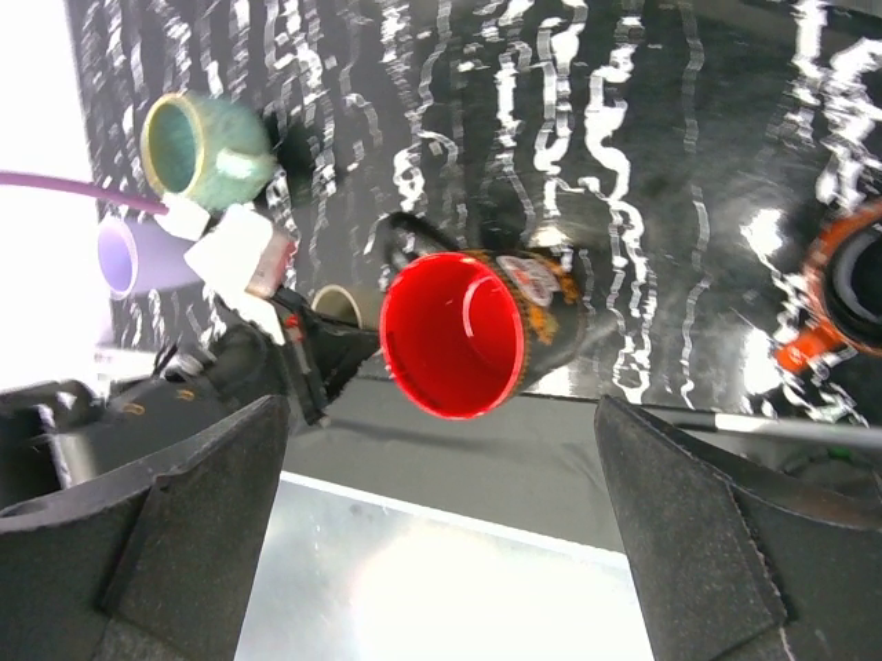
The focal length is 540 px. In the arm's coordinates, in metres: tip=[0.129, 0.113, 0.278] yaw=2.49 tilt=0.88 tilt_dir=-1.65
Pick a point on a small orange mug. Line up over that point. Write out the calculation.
Small orange mug: at (824, 333)
Going straight down, the gripper lands at: (658, 308)
Gap right in the picture ≈ 0.095 m
Gap up in the picture ≈ -0.002 m
Picture right, in the arm's axes = (cos(yaw), sin(yaw)) = (cos(2.49), sin(2.49)) = (-0.795, 0.606)
Picture up, in the arm's axes = (-sin(yaw), cos(yaw)) = (-0.606, -0.795)
Move = gap right × picture right + gap up × picture up = 0.095 × (-0.795, 0.606) + (-0.002) × (-0.606, -0.795) = (-0.074, 0.059) m
Goal = tip + move = (0.129, 0.113) + (-0.074, 0.059) = (0.055, 0.172) m
Distance to move = √((-0.074)² + 0.059²) = 0.095 m
Lined up before the move (within 0.02 m)? 0.095 ≥ 0.02, so no
